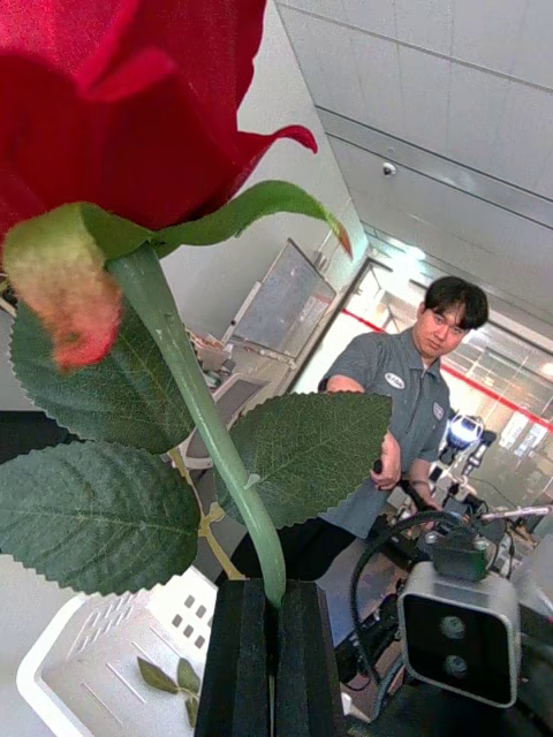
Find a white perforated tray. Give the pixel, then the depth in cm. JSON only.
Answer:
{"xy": [69, 656], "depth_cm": 58.7}

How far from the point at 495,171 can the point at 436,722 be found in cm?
338.3

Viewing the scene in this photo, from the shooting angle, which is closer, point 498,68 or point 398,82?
point 498,68

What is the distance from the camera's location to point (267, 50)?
2.71m

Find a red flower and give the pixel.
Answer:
(115, 104)

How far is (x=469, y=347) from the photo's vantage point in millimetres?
5442

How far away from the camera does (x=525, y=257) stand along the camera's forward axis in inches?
149.83

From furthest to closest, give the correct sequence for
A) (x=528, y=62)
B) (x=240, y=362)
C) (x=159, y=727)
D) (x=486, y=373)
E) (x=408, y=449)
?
1. (x=486, y=373)
2. (x=240, y=362)
3. (x=528, y=62)
4. (x=408, y=449)
5. (x=159, y=727)

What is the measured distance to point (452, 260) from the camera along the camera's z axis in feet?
15.81

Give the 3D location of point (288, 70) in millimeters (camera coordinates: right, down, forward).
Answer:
(96, -1968, 2951)

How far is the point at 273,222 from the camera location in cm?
378.6

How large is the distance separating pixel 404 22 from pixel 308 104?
1226 millimetres

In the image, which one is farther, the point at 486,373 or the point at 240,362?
the point at 486,373

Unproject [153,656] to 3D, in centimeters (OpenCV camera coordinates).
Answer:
(-18.2, 43.8, 67.8)

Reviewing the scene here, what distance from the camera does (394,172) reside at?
370.6cm

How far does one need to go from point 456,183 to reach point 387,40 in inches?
50.73

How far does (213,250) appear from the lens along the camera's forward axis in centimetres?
330.4

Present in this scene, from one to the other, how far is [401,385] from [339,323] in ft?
15.29

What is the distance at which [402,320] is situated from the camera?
581.6cm
